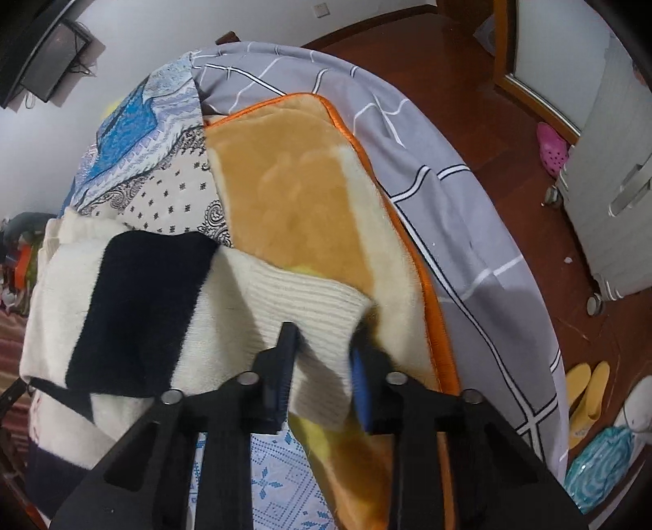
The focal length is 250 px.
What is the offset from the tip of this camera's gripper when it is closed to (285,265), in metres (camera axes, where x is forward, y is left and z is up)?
(0.009, 0.019, 0.039)

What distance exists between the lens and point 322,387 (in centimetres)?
10.6

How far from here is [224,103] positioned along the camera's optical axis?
0.879 feet

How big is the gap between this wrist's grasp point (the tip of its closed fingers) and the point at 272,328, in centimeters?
2.6

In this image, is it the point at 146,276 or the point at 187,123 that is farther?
the point at 187,123

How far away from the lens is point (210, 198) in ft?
0.592

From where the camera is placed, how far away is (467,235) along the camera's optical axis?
12.9 cm

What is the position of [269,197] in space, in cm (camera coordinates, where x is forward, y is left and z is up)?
(15.6, 3.2, 4.7)

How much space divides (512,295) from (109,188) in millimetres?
422

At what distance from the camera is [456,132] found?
0.645 meters

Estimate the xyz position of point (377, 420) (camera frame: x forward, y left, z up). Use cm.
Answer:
(6.5, -1.8, -4.5)

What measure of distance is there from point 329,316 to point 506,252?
136 mm

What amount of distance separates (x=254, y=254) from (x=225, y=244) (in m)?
0.032

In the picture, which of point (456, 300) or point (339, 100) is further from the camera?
point (339, 100)

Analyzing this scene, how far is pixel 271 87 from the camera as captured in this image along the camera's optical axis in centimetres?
23.3

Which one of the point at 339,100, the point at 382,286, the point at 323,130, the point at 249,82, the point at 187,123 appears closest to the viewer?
the point at 382,286

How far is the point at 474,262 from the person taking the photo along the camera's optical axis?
120 mm

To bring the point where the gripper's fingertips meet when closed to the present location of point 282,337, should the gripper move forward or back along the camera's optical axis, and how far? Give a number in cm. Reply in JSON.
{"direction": "back", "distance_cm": 2.4}

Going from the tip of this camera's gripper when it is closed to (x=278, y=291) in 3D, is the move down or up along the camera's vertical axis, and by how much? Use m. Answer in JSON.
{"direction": "up", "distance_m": 0.026}

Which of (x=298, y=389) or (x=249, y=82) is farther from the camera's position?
(x=249, y=82)

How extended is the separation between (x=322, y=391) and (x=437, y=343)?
57mm

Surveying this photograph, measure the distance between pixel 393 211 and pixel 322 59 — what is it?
8.83 inches

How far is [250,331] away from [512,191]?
760 mm

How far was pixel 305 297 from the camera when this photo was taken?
0.118 metres

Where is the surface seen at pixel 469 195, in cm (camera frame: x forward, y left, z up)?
(15.5, -11.1, 5.5)

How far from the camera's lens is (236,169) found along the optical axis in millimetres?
177

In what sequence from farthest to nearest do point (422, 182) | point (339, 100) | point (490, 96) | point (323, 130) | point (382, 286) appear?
1. point (490, 96)
2. point (339, 100)
3. point (323, 130)
4. point (422, 182)
5. point (382, 286)
